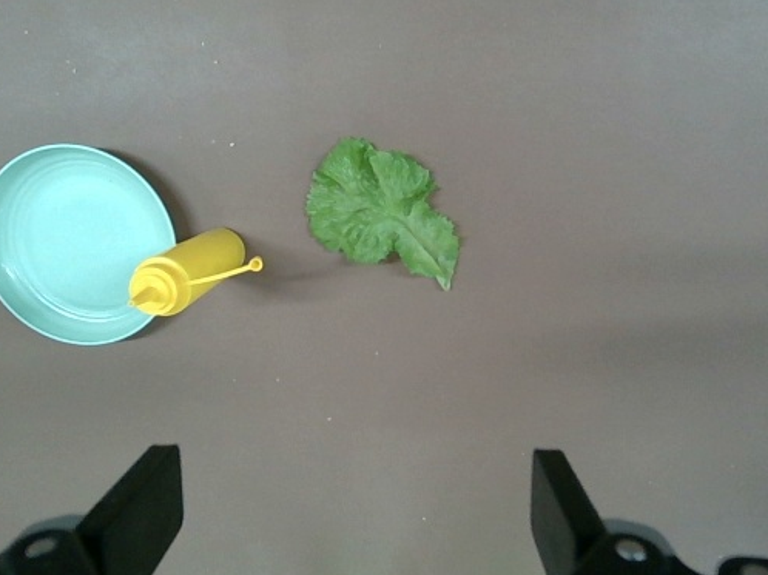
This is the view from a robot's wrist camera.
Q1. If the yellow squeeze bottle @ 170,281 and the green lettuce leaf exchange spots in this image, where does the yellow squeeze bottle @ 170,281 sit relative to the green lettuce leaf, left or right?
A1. right

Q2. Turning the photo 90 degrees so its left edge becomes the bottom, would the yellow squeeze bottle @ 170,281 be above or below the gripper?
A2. below

